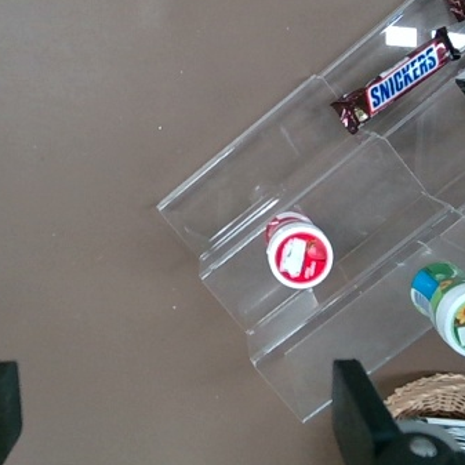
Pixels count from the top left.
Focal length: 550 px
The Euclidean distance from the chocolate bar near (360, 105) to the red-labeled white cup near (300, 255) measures 188 millimetres.
